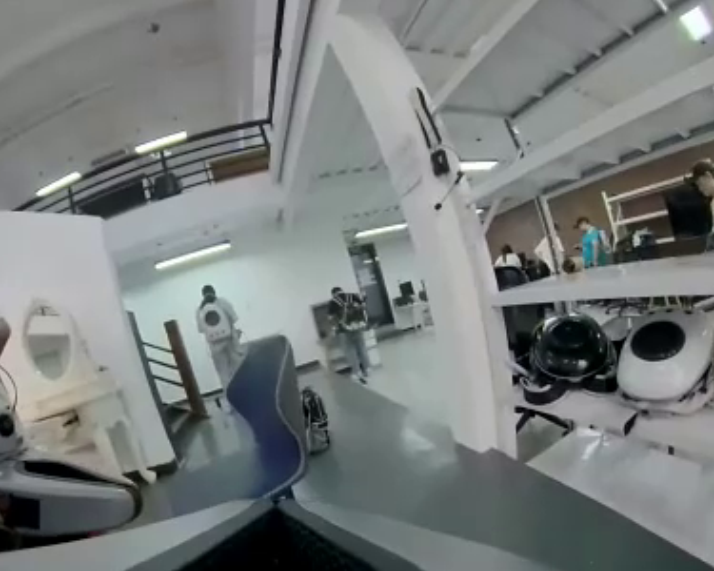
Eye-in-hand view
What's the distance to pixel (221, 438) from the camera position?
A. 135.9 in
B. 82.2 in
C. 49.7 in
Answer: B
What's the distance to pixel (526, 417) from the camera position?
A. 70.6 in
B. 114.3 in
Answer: A
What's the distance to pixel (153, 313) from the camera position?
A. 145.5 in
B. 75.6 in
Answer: A
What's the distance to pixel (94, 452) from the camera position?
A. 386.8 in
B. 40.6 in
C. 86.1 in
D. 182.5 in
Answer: B
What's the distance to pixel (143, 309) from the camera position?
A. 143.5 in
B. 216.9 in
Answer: A
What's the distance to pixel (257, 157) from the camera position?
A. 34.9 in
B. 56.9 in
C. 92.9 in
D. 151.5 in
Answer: D
